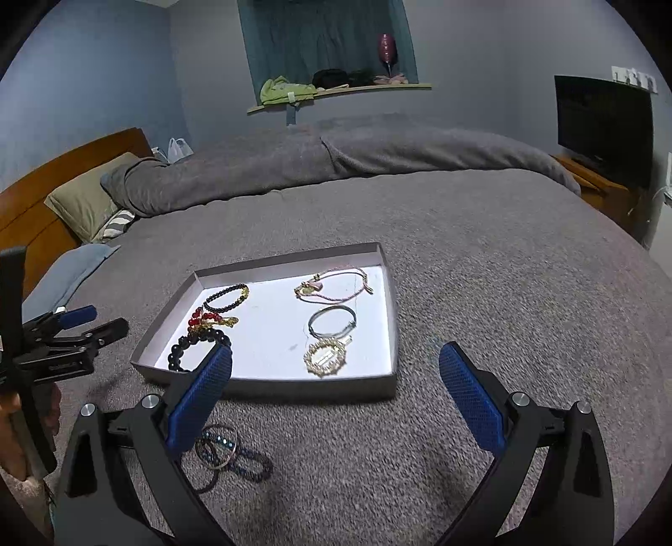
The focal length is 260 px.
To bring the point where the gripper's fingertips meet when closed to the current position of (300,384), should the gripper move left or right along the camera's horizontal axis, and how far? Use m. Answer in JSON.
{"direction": "left", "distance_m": 0.025}

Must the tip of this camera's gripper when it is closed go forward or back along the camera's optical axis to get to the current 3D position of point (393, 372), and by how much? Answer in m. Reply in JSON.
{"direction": "forward", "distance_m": 0.038}

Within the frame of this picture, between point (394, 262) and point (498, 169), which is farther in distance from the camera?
point (498, 169)

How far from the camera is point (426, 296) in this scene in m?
0.271

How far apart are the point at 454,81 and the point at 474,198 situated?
205.2 cm

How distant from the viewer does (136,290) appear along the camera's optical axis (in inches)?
17.02

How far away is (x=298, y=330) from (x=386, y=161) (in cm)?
57.1

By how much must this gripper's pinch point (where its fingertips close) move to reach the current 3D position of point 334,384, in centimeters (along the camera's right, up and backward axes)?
(0.1, -4.2, -4.6)

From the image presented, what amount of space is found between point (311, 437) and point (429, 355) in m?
0.121

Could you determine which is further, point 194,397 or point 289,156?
point 289,156

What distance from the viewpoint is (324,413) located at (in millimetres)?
184

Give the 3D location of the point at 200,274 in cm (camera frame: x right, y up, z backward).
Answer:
(-20.8, 0.1, -37.2)

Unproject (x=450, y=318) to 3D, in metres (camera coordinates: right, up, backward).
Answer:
(0.118, -0.044, -0.237)

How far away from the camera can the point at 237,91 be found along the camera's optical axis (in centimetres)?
176.1

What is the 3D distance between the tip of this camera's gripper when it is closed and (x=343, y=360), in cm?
10.5

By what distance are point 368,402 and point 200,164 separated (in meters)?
1.192

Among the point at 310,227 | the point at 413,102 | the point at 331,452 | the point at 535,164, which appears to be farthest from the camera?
the point at 413,102

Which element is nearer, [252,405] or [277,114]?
[252,405]

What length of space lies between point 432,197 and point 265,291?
381 mm

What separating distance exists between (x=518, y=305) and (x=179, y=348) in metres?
0.394

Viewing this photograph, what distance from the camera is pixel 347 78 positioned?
178.9 centimetres

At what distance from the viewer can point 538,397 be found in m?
0.141

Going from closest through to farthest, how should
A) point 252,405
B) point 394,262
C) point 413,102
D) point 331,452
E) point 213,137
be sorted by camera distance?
point 331,452 → point 252,405 → point 394,262 → point 413,102 → point 213,137

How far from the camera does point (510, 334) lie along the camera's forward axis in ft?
0.655

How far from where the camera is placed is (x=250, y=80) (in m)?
1.707

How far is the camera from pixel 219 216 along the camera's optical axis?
0.660 metres

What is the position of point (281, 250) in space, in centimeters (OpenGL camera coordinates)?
(-8.6, 4.1, -42.8)
